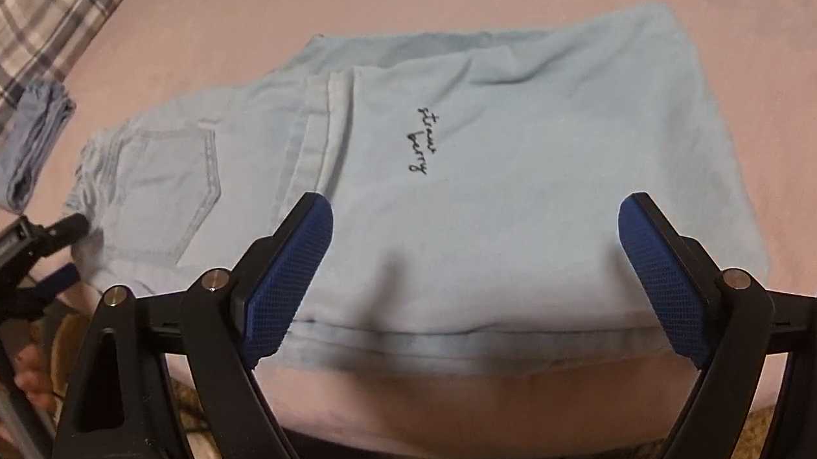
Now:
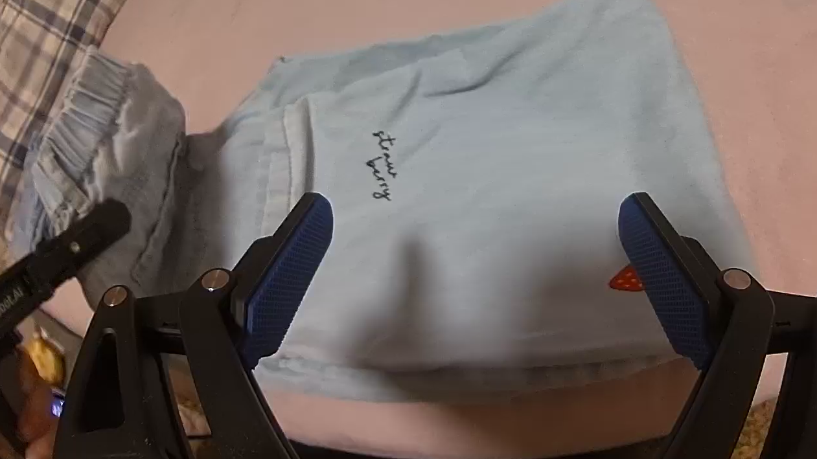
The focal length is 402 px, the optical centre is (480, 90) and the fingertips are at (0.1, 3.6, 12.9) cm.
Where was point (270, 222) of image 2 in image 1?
[299, 180]
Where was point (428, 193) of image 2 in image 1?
[466, 170]
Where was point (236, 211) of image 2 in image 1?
[256, 169]
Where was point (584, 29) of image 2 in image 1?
[625, 40]
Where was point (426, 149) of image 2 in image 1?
[468, 130]
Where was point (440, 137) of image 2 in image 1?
[482, 121]
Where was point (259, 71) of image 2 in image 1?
[294, 45]
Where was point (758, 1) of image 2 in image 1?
[770, 42]
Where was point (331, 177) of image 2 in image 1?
[367, 146]
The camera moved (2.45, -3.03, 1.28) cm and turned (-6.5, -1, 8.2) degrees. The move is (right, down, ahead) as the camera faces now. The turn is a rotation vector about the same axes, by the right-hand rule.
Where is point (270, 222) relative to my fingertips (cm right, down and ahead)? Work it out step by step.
In image 1: (299, 180)
Lens distortion: too large to triangulate
Depth ≈ 17.5 cm
Right of the camera ≈ -10.6 cm
Down from the camera ≈ 6.7 cm
From the fingertips = (right, down, depth) - fingertips = (-10.6, 6.7, 17.5) - (0.1, 3.6, 12.9) = (-10.7, 3.1, 4.6) cm
Between the fingers? no
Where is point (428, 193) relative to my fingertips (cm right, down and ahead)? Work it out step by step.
In image 1: (466, 170)
Lens distortion: small
Without the rotation = (466, 170) rotated by (6.5, 1, -8.2) degrees = (481, 124)
Shift in y = 124 - 193 = -69 px
Pixels from centre = 124 - 90 = 34 px
Depth = (focal length × move down - pixels from centre × move ahead) / shift = (402 × (-3.03) - 34 × 1.28) / (-69) = (-1218.06 - 43.52) / (-69) = -1261.58 / (-69) = 18.3 cm
Right of the camera = (x - centre x) × depth / focal length = (428 - 480) × 18.3 / 402 = -2.4 cm
Down from the camera = (y - centre y) × depth / focal length = (193 - 90) × 18.3 / 402 = 4.7 cm
From the fingertips = (right, down, depth) - fingertips = (-2.4, 4.7, 18.3) - (0.1, 3.6, 12.9) = (-2.5, 1.1, 5.4) cm
Between the fingers? no
